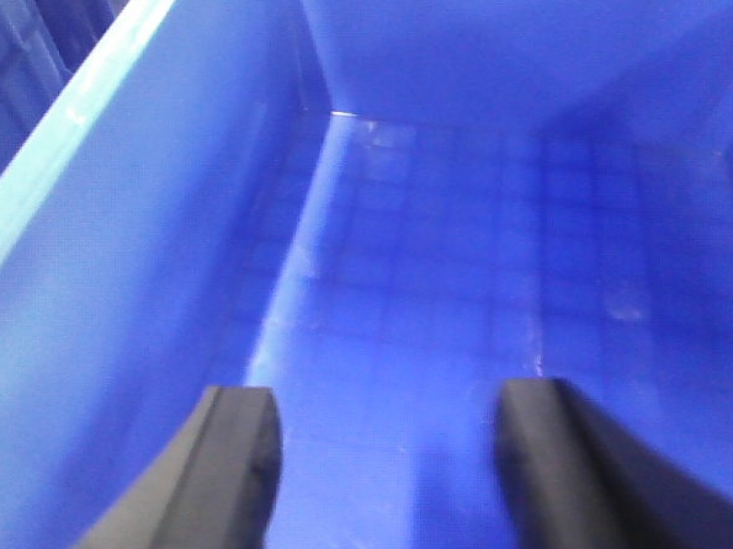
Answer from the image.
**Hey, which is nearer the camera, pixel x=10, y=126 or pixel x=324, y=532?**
pixel x=324, y=532

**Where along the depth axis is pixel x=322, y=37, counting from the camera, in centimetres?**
41.4 centimeters

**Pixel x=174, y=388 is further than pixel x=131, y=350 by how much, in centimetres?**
4.6 centimeters

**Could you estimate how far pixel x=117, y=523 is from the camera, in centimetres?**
7.9 centimeters

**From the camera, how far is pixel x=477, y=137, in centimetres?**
44.6 centimeters

